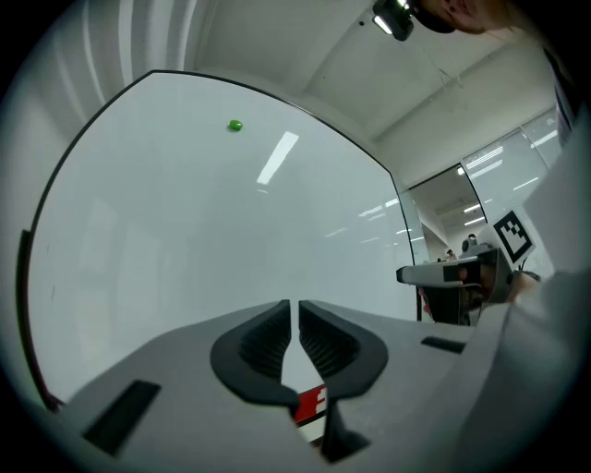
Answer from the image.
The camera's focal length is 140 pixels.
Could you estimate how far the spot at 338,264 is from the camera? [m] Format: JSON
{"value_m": 0.292}
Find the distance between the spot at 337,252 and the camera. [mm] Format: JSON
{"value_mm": 300}
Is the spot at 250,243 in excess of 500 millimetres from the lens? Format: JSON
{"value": false}
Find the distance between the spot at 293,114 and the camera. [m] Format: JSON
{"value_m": 0.381}
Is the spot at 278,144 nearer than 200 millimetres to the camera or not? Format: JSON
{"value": false}
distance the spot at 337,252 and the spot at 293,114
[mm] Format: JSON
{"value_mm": 459}
